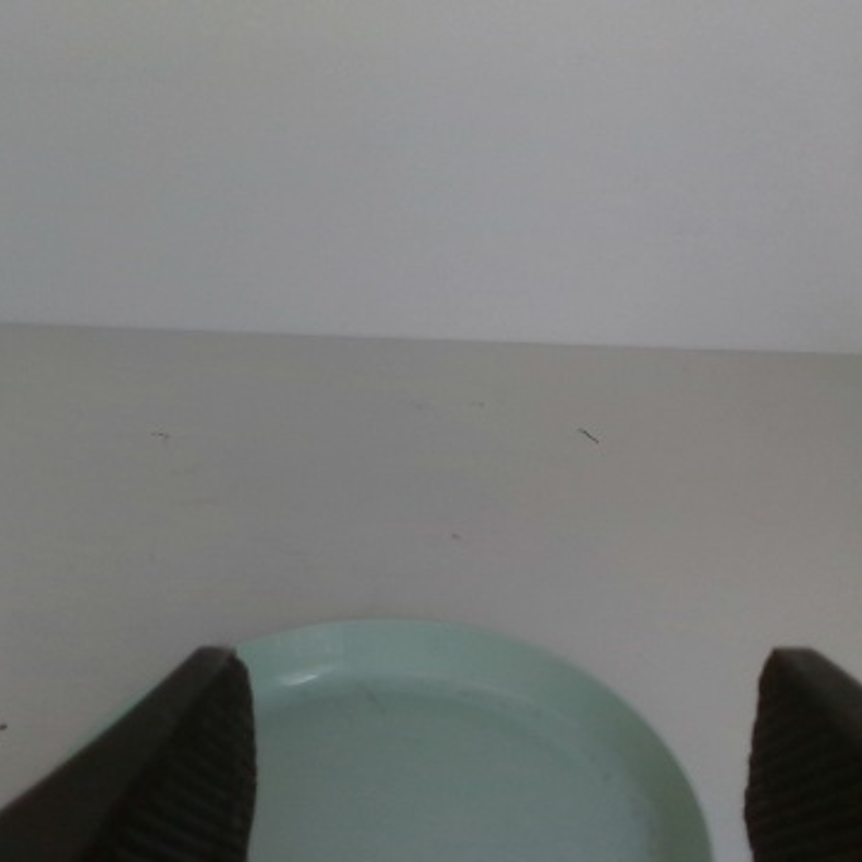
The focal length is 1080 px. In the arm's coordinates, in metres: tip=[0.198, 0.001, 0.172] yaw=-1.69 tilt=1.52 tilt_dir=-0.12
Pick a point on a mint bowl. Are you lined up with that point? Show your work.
Mint bowl: pixel (434, 748)
Spot straight below the gripper: below the picture
Gap right in the picture ~ -0.016 m
Gap up in the picture ~ 0.179 m
Picture right, in the arm's axes = (cos(yaw), sin(yaw)) = (cos(-1.69), sin(-1.69)) = (-0.119, -0.993)
Picture up, in the arm's axes = (-sin(yaw), cos(yaw)) = (0.993, -0.119)
Move = gap right * picture right + gap up * picture up = -0.016 * (-0.119, -0.993) + 0.179 * (0.993, -0.119) = (0.180, -0.005) m
New position = tip + move = (0.198, 0.001) + (0.180, -0.005) = (0.378, -0.004) m
Distance to move = sqrt(0.180**2 + (-0.005)**2) = 0.180 m
Lined up (within 0.02 m)? 0.180 >= 0.02, so no
